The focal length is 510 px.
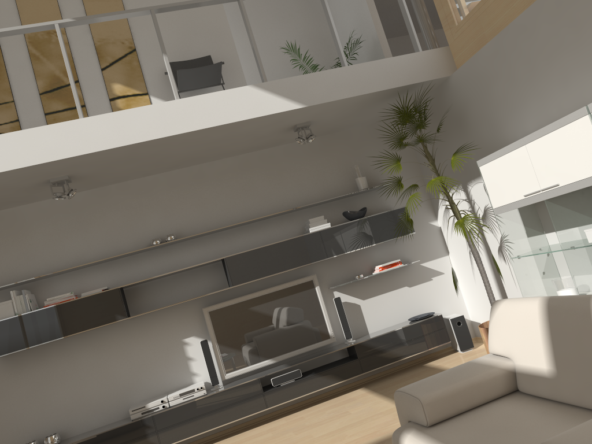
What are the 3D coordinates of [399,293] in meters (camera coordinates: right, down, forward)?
(1.14, 0.79, 5.66)

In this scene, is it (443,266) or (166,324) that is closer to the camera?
(166,324)

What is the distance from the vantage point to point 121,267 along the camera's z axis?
200 inches

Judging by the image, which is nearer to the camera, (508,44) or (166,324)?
(508,44)

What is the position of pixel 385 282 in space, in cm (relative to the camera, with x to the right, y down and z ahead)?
(98, 67, 565)

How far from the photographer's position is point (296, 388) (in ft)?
16.3

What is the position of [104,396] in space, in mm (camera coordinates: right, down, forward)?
(-1809, 1656, 4854)

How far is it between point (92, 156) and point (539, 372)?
358cm

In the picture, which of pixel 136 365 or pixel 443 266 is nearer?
pixel 136 365

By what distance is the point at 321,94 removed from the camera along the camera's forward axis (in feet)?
15.3

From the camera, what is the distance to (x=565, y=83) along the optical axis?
3.72 metres

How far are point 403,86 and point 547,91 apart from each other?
4.45 feet

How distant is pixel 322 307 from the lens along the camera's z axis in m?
5.36

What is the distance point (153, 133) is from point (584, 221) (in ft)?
11.1

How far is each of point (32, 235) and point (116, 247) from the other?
782 millimetres

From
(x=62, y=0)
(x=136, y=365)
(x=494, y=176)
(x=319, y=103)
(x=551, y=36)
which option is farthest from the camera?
(x=62, y=0)

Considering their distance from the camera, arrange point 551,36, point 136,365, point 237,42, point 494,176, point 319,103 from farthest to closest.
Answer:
point 237,42 > point 136,365 > point 319,103 > point 494,176 > point 551,36

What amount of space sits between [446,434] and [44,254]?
415cm

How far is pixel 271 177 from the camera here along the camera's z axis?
5571 millimetres

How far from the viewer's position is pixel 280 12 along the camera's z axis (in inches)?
281

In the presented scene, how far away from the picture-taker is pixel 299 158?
568 centimetres

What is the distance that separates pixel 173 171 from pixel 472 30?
3.20 meters

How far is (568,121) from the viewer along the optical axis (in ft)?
10.8
